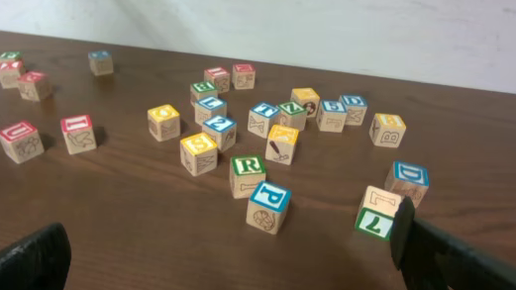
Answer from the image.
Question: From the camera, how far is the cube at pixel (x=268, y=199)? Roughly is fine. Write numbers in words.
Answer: Two hundred seventy-eight millimetres

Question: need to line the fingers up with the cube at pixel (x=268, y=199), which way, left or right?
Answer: Right

